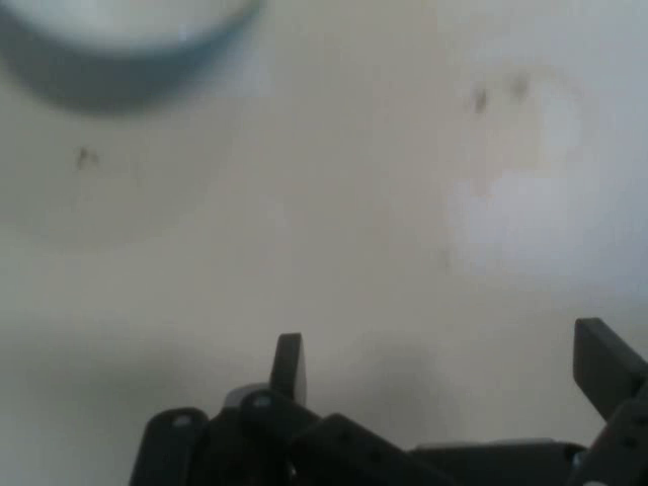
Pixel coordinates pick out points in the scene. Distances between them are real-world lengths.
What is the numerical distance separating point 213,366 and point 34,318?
0.090m

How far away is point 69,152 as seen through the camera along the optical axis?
0.307 metres

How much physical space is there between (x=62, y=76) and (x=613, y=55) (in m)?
0.276

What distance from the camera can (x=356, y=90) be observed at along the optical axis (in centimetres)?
30.9

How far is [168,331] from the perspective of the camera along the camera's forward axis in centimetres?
30.2

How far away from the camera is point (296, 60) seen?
0.310 meters

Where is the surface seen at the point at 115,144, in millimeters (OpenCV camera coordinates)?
(-104, -49, 307)

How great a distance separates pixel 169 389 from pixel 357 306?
0.330ft

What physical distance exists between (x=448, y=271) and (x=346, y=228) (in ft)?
0.180

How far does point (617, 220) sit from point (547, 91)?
2.88 inches

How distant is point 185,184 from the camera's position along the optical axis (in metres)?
0.306

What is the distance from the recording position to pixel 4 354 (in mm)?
301

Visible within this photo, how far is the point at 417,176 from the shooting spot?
0.307m

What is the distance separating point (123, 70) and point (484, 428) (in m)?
0.252

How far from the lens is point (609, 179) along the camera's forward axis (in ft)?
1.011

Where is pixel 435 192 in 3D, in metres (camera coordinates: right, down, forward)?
(0.055, -0.025, 0.307)

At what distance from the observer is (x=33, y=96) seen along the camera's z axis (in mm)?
307

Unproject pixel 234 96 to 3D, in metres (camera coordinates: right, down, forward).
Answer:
(-0.046, -0.073, 0.309)
